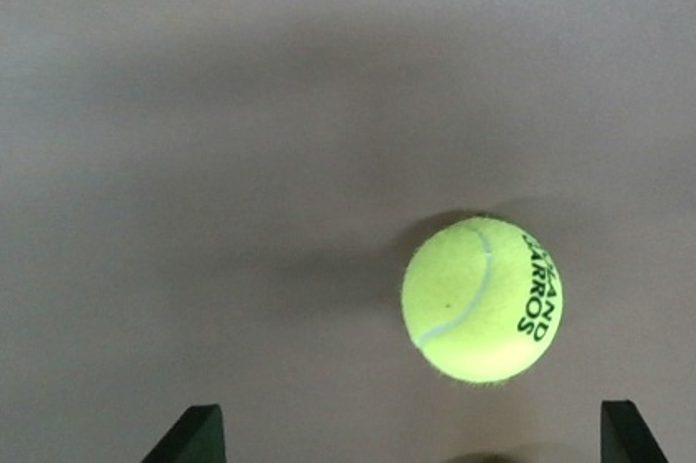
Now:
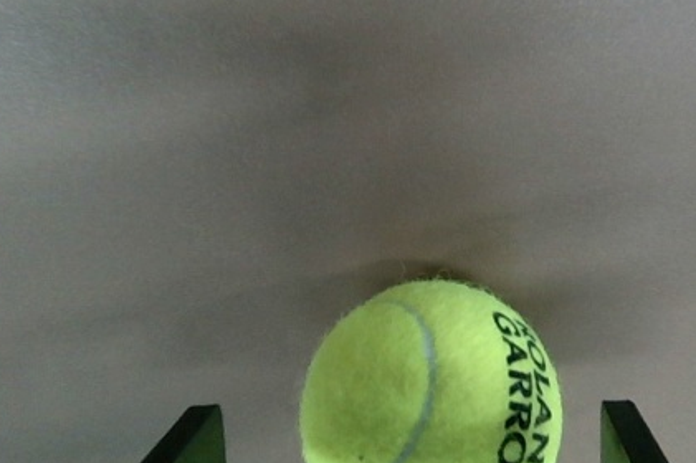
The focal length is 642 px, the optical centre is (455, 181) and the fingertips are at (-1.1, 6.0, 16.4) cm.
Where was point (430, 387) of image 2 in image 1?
[487, 268]
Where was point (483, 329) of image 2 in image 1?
[517, 240]
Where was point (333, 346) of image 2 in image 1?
[425, 250]
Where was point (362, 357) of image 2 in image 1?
[447, 253]
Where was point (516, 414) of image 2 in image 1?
[536, 286]
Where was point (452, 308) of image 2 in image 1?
[498, 229]
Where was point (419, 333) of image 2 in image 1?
[479, 240]
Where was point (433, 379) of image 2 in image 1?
[489, 264]
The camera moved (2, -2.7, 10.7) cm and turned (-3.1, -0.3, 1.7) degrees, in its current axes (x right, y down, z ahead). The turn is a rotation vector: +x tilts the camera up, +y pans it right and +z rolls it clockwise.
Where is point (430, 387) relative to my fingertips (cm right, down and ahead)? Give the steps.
In image 1: (487, 268)
Lens distortion: small
Corrected for the turn = (487, 268) rotated by (3.1, 0.3, -1.7) degrees = (492, 232)
Disparity in y = 232 - 387 = -155 px
Pixels from centre = 232 - 181 = 51 px
Depth = (focal length * move down - pixels from centre * move ahead) / disparity = (642 * (-2.7) - 51 * 10.7) / (-155) = (-1733.4 - 545.7) / (-155) = -2279.1 / (-155) = 14.7 cm
Right of the camera = (x - centre x) * depth / focal length = (430 - 455) * 14.7 / 642 = -0.6 cm
Down from the camera = (y - centre y) * depth / focal length = (387 - 181) * 14.7 / 642 = 4.7 cm
Offset = (right, down, depth) - fingertips = (-0.6, 4.7, 14.7) - (-1.1, 6.0, 16.4) = (0.5, -1.3, -1.7) cm
Is that point where the fingertips would close? maybe
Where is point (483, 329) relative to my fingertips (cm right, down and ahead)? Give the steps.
In image 1: (517, 240)
Lens distortion: small
Corrected for the turn = (517, 240) rotated by (3.1, 0.3, -1.7) degrees = (521, 203)
Disparity in y = 203 - 329 = -126 px
Pixels from centre = 203 - 181 = 22 px
Depth = (focal length * move down - pixels from centre * move ahead) / disparity = (642 * (-2.7) - 22 * 10.7) / (-126) = (-1733.4 - 235.4) / (-126) = -1968.8 / (-126) = 15.6 cm
Right of the camera = (x - centre x) * depth / focal length = (483 - 455) * 15.6 / 642 = 0.7 cm
Down from the camera = (y - centre y) * depth / focal length = (329 - 181) * 15.6 / 642 = 3.6 cm
Offset = (right, down, depth) - fingertips = (0.7, 3.6, 15.6) - (-1.1, 6.0, 16.4) = (1.8, -2.4, -0.8) cm
Is that point where the fingertips would close? no
